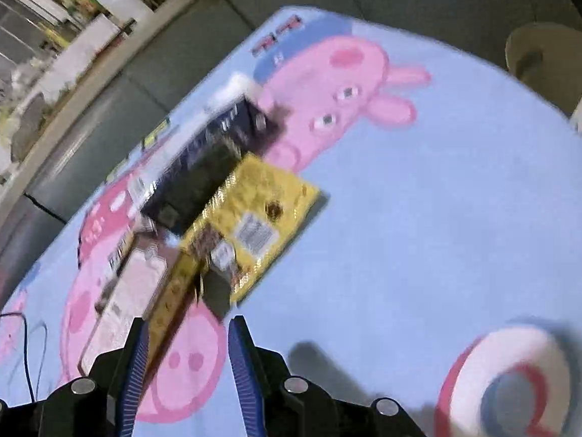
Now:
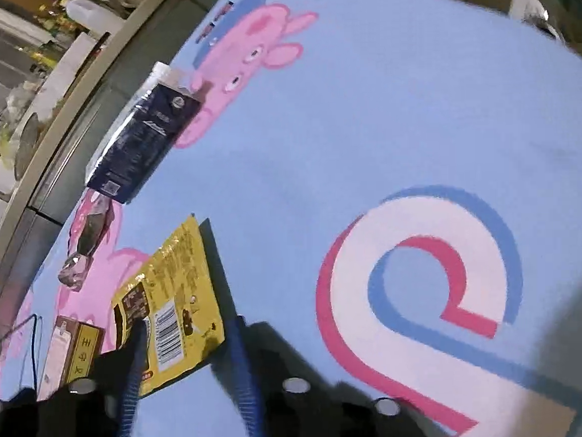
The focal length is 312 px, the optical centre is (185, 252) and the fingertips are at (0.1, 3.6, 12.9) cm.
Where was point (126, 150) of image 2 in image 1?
[194, 172]
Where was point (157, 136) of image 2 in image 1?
[231, 159]
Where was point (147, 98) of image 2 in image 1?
[230, 117]
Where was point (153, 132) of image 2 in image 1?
[228, 153]
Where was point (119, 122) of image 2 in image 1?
[179, 130]
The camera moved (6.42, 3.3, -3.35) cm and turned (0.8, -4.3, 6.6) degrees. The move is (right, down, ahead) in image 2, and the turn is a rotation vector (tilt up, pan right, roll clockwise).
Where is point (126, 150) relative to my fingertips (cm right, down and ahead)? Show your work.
In image 1: (194, 172)
Lens distortion: small
Corrected for the turn = (194, 172) rotated by (-0.8, 4.3, -6.6) degrees = (208, 174)
Shift in x = 208 − 126 = 82 px
Pixels from centre = 208 − 185 = 23 px
Depth = (focal length × move right − pixels from centre × move ahead) / shift = (312 × 6.42 − 23 × (-3.35)) / 82 = (2003.04 − (-77.05)) / 82 = 2080.09 / 82 = 25.4 cm
Right of the camera ≈ -5.1 cm
Down from the camera ≈ -8.7 cm
Offset = (right, down, depth) − fingertips = (-5.1, -8.7, 25.4) − (0.1, 3.6, 12.9) = (-5.2, -12.3, 12.5) cm
Is that point where the fingertips would close? no
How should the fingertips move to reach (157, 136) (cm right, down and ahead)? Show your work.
In image 1: (231, 159)
Lens distortion: small
Corrected for the turn = (231, 159) rotated by (-0.8, 4.3, -6.6) degrees = (244, 157)
Shift in x = 244 − 157 = 87 px
Pixels from centre = 244 − 185 = 59 px
Depth = (focal length × move right − pixels from centre × move ahead) / shift = (312 × 6.42 − 59 × (-3.35)) / 87 = (2003.04 − (-197.65)) / 87 = 2200.69 / 87 = 25.3 cm
Right of the camera ≈ -2.4 cm
Down from the camera ≈ -9.9 cm
Offset = (right, down, depth) − fingertips = (-2.4, -9.9, 25.3) − (0.1, 3.6, 12.9) = (-2.5, -13.5, 12.4) cm
Is that point where the fingertips would close? no
